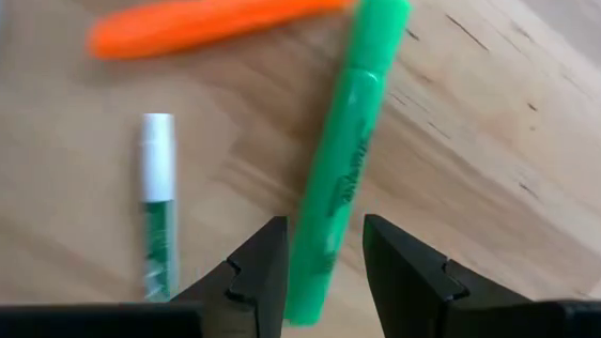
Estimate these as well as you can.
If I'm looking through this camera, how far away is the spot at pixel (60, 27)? 11.6 centimetres
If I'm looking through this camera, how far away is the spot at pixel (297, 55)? 12.8 centimetres
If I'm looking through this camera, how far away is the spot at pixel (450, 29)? 13.6 centimetres
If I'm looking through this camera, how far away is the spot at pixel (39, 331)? 3.5 centimetres
